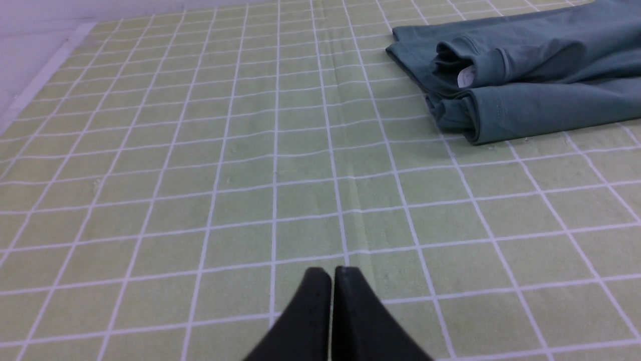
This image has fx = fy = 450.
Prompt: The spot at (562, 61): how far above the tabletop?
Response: About 4.4 cm.

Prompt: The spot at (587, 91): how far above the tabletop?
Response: About 2.8 cm.

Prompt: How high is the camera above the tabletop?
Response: About 22.4 cm.

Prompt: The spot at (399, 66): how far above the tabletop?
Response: About 0.0 cm.

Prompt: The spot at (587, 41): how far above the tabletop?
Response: About 5.6 cm.

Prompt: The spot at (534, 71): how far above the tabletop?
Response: About 3.9 cm.

